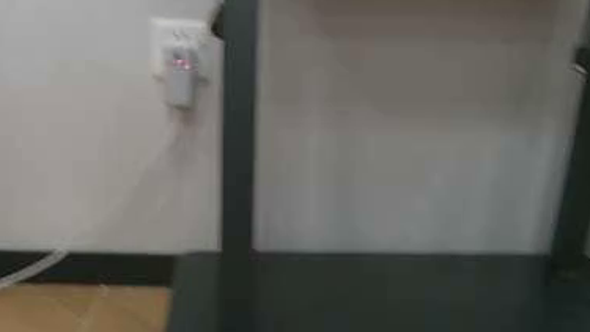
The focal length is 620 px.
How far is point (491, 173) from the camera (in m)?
1.008
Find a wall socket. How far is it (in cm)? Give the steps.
Location: (170, 32)
Endpoints: (151, 48), (208, 48)
Size in pixels = 208 − 151 = 57 px
True size ≈ 8.3 cm
Distance from the camera = focal length × true size ÷ size in pixels = 620 × 8.3 ÷ 57 = 90.3 cm
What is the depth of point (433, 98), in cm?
95.8
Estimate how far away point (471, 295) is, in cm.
87.6
